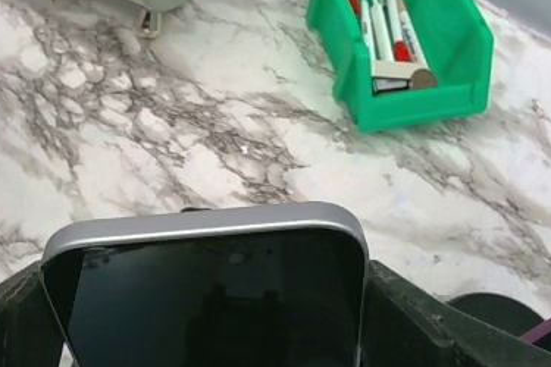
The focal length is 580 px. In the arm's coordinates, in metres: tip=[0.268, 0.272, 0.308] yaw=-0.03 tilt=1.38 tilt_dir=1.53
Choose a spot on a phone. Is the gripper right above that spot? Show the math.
Phone: at (207, 320)
Spot straight below the gripper: (208, 274)
Error right in the image ≈ -0.001 m
Error up in the image ≈ -0.014 m
Image right, in the arm's axes = (cos(yaw), sin(yaw)) = (cos(-0.03), sin(-0.03)) = (1.000, -0.030)
Image up, in the arm's axes = (-sin(yaw), cos(yaw)) = (0.030, 1.000)
Move = error right × image right + error up × image up = -0.001 × (1.000, -0.030) + (-0.014) × (0.030, 1.000) = (-0.001, -0.014) m
Goal = tip + move = (0.268, 0.272) + (-0.001, -0.014) = (0.267, 0.258) m
Length of the move = √((-0.001)² + (-0.014)²) = 0.014 m
Lined up (within 0.02 m)? 0.014 < 0.02, so yes
